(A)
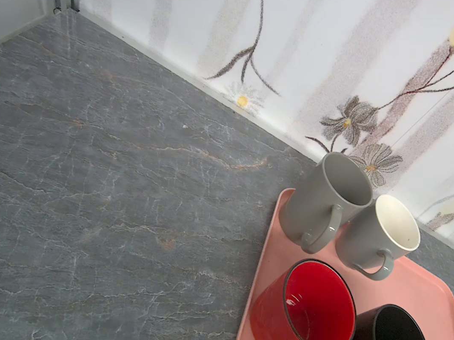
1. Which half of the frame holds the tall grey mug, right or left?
right
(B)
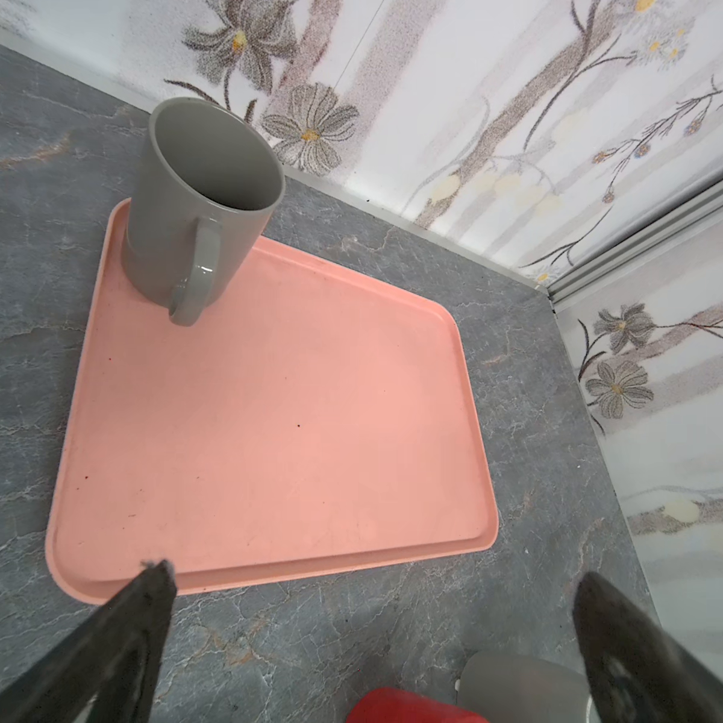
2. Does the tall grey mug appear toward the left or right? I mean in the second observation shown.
left
